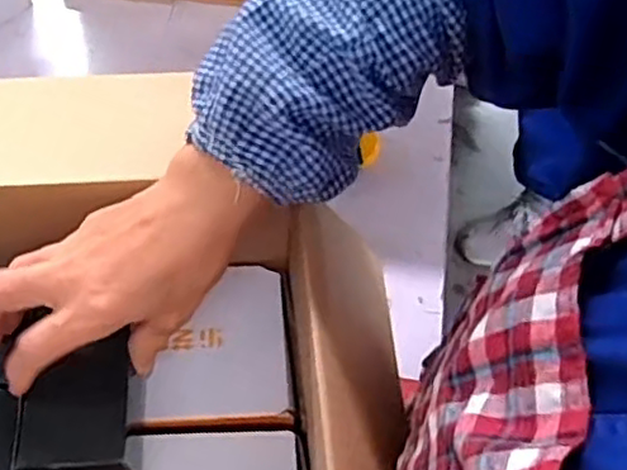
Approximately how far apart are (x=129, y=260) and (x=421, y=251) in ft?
1.257

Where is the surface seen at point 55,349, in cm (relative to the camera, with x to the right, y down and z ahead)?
(-12.7, 5.4, 35.3)

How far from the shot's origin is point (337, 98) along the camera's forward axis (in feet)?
1.148

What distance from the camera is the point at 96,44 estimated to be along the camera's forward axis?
79.0 centimetres

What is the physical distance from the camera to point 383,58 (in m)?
0.343

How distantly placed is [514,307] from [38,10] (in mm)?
708

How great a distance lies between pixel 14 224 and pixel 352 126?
20.9cm

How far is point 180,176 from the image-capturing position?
0.357 metres

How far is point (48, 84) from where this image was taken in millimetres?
476

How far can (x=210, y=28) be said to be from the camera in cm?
81.3

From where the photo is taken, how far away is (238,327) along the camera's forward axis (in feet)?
1.539

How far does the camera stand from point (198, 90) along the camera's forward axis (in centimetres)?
36.7

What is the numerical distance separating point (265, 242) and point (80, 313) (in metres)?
0.171

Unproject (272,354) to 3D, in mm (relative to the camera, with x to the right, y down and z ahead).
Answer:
(-27, 72, 468)

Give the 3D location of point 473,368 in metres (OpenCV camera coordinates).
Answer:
(0.060, 0.049, 0.299)

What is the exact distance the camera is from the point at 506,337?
0.282 metres
